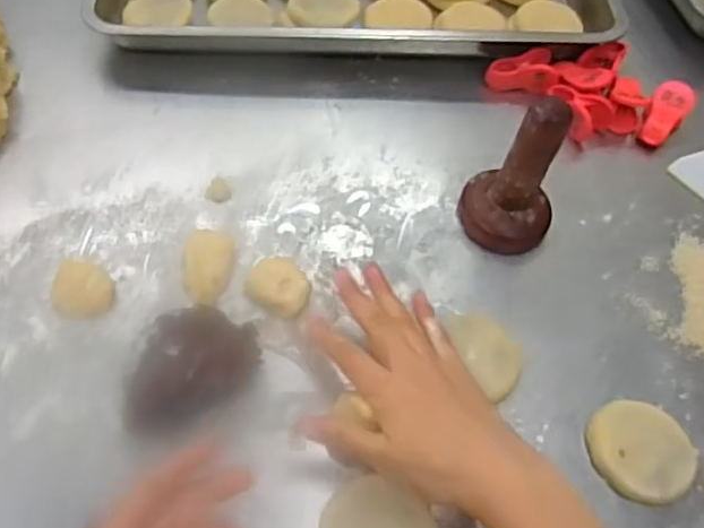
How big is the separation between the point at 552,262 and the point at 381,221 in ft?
0.432

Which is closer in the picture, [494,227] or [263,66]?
[494,227]

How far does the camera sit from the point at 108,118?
575 millimetres

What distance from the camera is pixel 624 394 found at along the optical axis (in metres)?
0.495

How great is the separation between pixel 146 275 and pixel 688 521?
15.30 inches

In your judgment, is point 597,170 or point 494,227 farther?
point 597,170

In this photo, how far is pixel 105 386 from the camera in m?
0.458

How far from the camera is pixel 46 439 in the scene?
17.26 inches

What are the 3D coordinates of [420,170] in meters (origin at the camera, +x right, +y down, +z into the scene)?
(0.054, -0.081, 0.578)

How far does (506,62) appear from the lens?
625 millimetres

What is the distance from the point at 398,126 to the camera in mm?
601

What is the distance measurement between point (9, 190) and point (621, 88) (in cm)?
51.8

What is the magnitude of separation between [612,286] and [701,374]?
80 millimetres

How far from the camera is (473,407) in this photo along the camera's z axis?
1.363ft

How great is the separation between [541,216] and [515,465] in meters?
0.217

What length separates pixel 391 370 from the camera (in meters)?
0.432

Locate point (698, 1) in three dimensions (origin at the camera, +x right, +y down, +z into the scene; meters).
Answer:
(0.320, -0.248, 0.659)

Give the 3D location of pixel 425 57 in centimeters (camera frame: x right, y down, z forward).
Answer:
(6.6, -19.7, 64.4)

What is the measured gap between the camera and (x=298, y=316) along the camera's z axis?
0.493 m

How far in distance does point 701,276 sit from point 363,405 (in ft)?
0.958
